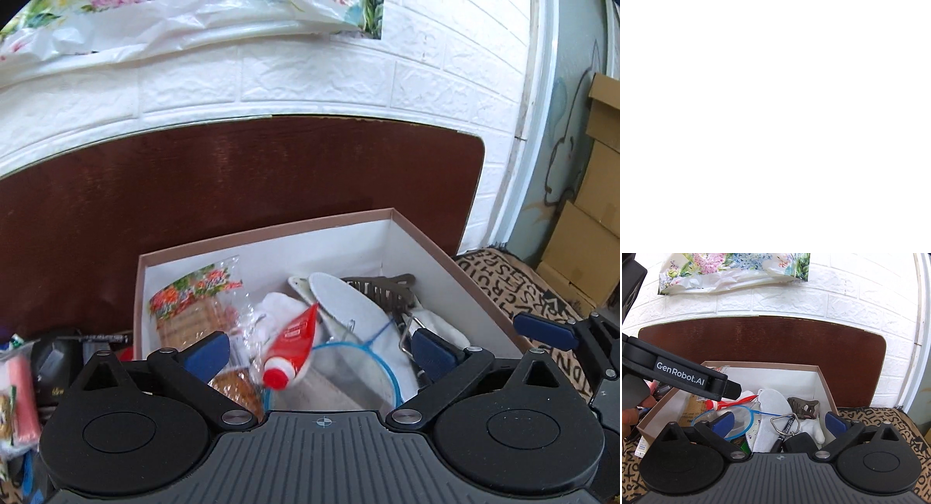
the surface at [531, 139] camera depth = 0.499 m
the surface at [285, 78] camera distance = 0.257 m
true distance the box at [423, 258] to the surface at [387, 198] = 0.097 m
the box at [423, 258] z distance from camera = 0.320 m
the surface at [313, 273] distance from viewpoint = 0.331 m
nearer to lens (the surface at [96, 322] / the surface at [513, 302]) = the surface at [96, 322]
